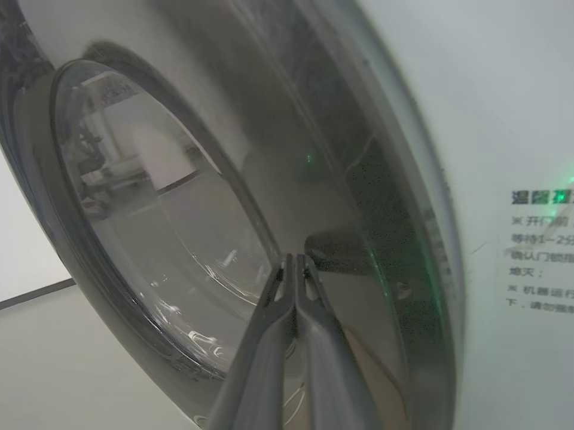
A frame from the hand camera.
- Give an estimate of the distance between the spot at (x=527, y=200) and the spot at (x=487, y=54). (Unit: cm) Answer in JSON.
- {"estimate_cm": 4.0}
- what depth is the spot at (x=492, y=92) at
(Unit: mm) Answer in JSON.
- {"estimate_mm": 72}
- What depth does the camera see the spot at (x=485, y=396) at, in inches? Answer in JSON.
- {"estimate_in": 4.4}
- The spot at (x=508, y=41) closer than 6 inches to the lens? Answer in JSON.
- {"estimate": true}
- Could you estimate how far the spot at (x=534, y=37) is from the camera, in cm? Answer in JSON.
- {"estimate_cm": 6.3}
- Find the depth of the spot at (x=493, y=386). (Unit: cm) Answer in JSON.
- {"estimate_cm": 10.8}
